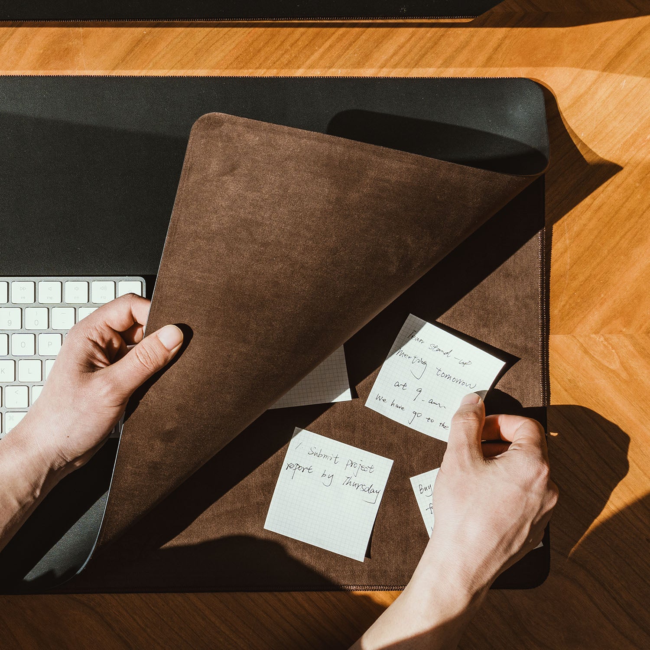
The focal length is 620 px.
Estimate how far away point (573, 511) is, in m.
0.465
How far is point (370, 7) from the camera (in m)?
0.361
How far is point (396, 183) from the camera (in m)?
0.373
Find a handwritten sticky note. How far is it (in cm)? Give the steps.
Position in the image: (430, 378)
Edge pixels: (373, 409), (479, 349)
Apparent span = √((479 − 373)² + (409 − 349)²) = 122 px
Real span ≈ 8.8 cm
Distance from the camera = focal length × real span ÷ apparent span = 620 × 8.8 ÷ 122 = 44.7 cm
